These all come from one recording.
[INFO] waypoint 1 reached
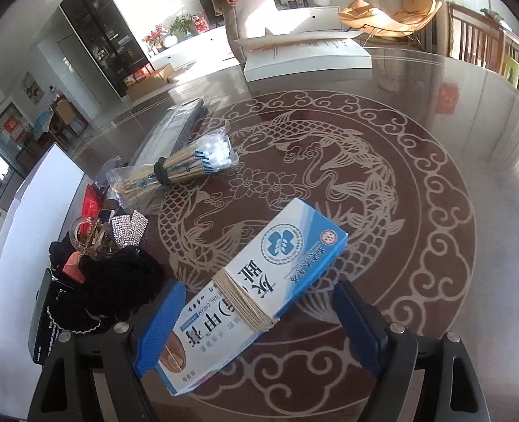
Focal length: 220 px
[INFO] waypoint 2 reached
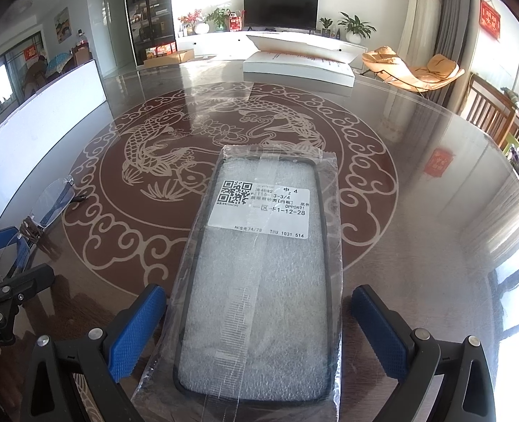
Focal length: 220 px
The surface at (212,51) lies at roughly 2271 mm from the camera.
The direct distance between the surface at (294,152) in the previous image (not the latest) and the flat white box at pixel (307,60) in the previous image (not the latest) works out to 195 mm.
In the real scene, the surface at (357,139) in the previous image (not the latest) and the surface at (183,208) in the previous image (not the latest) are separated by 169 mm, point to point.
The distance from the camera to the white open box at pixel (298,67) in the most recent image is 328 mm.
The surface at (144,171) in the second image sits 176 mm from the camera.
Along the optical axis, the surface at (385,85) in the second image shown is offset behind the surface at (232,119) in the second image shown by 146 mm.
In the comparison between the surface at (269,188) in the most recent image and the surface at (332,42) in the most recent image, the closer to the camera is the surface at (269,188) in the most recent image.
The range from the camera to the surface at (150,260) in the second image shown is 123 mm.
